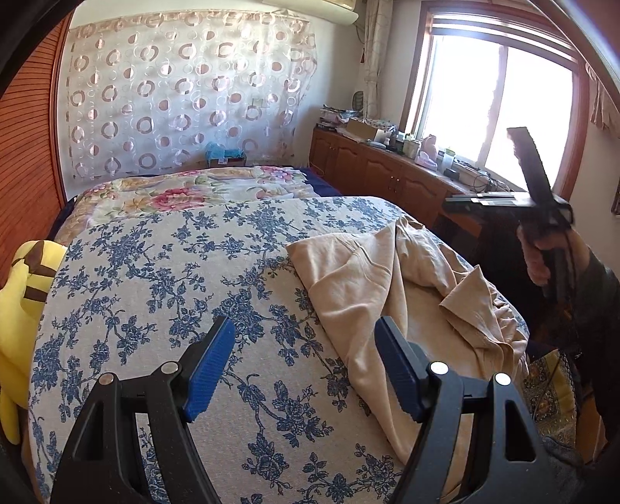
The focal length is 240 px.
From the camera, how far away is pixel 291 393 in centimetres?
17.0

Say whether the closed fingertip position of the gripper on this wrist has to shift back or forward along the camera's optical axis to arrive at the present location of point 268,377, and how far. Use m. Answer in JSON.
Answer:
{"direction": "forward", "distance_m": 0.047}

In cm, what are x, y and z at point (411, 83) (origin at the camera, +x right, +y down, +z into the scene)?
(91.7, -151.0, 146.6)

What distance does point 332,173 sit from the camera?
2.036 meters

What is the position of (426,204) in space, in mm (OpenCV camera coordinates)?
(760, -351, 1316)

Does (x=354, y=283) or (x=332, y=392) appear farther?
(x=354, y=283)

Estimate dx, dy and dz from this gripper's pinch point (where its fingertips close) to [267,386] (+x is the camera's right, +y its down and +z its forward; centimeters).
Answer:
(-2.8, 6.5, 4.1)

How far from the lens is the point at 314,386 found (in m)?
0.178

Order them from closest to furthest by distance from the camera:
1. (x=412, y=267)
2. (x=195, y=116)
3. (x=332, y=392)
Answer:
(x=332, y=392) → (x=412, y=267) → (x=195, y=116)

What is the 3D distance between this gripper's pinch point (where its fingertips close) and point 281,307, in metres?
0.111

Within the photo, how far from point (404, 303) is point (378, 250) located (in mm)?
80

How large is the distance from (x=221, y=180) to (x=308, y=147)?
1321 millimetres

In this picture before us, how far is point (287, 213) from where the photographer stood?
1.317 ft

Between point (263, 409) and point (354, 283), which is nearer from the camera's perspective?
point (263, 409)

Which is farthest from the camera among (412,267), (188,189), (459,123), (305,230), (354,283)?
(459,123)

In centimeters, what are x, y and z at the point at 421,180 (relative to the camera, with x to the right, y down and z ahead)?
(73.1, -50.4, 131.1)

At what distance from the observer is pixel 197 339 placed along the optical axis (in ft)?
0.622

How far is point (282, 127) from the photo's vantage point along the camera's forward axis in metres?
1.935

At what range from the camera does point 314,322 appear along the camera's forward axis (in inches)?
9.14

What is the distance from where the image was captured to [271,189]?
117.9 cm

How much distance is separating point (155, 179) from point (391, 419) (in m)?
1.403

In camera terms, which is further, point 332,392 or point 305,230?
point 305,230

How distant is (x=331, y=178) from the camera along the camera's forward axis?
2076mm

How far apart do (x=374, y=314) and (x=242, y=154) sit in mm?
1957

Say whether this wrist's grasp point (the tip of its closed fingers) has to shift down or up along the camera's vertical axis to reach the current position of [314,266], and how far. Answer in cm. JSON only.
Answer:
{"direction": "up", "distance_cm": 2.8}

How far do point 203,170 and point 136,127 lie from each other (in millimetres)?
896

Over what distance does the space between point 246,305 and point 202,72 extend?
6.606 feet
